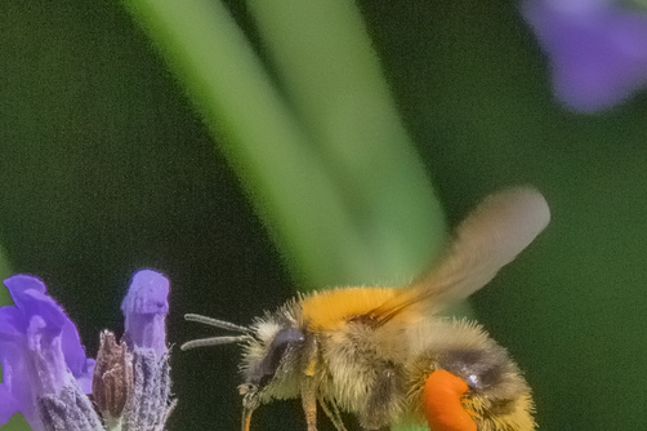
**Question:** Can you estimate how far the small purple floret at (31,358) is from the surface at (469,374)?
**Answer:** About 0.02 m.

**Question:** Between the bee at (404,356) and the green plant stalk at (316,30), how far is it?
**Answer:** About 0.02 m.

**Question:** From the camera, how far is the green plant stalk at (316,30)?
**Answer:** About 0.09 m.

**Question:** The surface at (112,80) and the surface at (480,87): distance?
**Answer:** About 0.02 m.

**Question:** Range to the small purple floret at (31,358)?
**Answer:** About 0.08 m.

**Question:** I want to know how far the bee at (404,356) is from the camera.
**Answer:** About 0.08 m.

